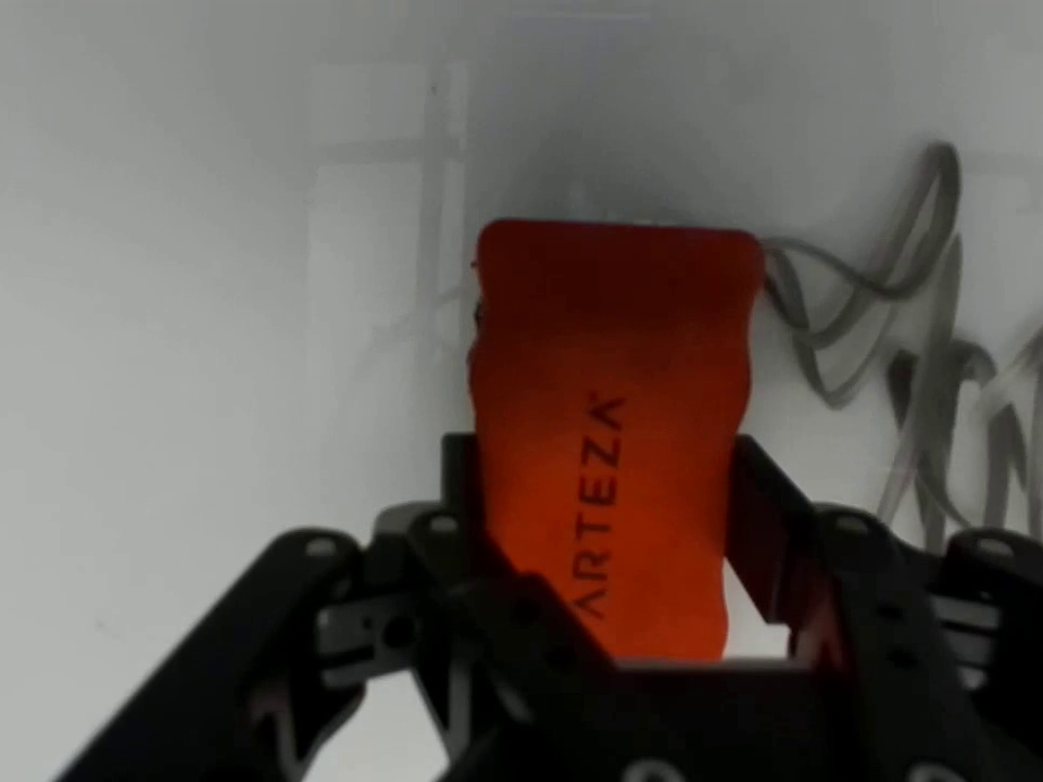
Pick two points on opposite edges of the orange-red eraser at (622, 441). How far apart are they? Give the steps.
Real span ≈ 4.8 cm
Endpoints: (476, 433), (730, 448)
Apparent span = √((730 − 476)² + (448 − 433)²) = 254 px
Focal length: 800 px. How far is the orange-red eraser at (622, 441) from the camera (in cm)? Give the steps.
Depth = focal length × real span ÷ apparent span = 800 × 4.8 ÷ 254 = 15.1 cm
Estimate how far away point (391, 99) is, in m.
0.18
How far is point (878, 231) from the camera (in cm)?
16.7
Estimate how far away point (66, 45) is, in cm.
18.9
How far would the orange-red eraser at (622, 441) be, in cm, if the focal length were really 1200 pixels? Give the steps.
Depth = focal length × real span ÷ apparent span = 1200 × 4.8 ÷ 254 = 22.7 cm
